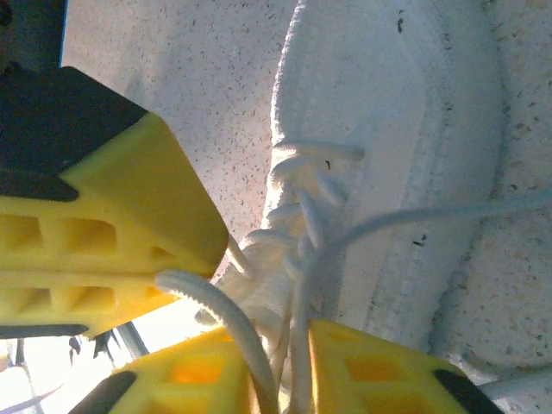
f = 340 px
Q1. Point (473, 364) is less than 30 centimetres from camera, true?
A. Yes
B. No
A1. A

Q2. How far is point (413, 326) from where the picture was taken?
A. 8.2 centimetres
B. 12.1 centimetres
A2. B

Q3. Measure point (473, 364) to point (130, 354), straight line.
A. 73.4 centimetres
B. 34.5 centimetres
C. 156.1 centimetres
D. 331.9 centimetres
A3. B

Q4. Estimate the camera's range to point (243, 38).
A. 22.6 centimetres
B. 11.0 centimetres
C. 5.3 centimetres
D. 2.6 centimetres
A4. A

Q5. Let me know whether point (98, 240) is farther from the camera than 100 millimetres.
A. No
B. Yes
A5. A

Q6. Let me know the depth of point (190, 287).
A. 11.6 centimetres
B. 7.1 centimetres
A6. B

